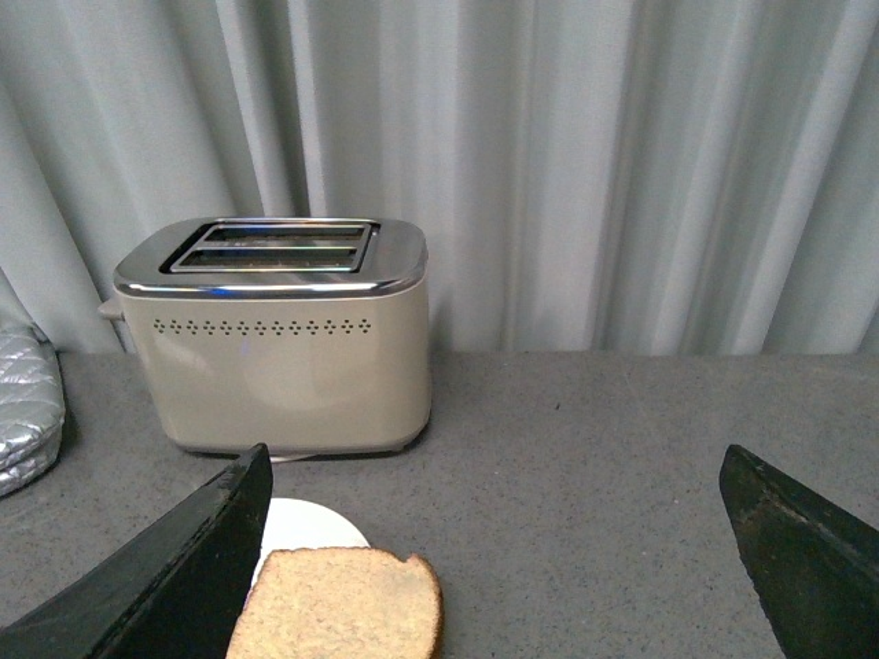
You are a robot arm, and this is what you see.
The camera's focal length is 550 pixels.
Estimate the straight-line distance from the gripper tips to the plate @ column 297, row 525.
roughly 375 mm

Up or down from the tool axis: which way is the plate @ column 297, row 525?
down

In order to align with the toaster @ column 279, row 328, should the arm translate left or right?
left

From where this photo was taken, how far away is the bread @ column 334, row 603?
roughly 359 mm

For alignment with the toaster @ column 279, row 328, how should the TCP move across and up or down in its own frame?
left by 134 mm and down by 138 mm

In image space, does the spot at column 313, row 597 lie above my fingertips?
no

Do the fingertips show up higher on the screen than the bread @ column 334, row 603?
yes

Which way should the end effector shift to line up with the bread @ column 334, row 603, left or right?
left

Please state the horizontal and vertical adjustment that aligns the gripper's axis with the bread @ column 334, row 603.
left by 78 mm and down by 263 mm

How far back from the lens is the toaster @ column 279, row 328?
roughly 425 mm

